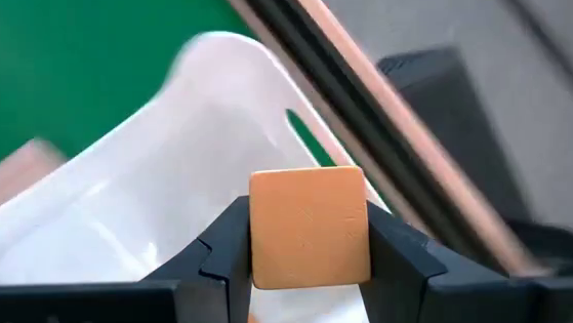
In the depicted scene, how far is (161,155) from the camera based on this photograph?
0.643 ft

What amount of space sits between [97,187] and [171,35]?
10.3 cm

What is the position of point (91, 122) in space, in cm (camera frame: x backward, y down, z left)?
(-19.6, -2.4, 11.7)

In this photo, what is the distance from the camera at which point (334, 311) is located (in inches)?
7.52

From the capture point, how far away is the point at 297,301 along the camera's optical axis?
202mm

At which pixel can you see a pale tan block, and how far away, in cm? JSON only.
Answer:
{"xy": [309, 226], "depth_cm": 8.7}

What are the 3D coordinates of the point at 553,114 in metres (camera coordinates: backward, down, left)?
(-1.205, -0.169, -0.956)

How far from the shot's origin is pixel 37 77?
194 millimetres

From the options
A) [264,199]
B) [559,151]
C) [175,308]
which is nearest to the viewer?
[175,308]

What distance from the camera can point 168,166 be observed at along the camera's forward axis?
19.7 centimetres

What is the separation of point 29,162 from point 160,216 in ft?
0.252

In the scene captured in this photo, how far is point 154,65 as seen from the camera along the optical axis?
205 millimetres

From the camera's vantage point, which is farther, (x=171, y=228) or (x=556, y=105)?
(x=556, y=105)

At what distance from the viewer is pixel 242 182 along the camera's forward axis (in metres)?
0.200

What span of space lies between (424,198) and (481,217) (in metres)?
0.037

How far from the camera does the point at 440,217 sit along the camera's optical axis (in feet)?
0.719

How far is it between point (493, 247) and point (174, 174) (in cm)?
20.6

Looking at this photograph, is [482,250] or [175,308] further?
[482,250]
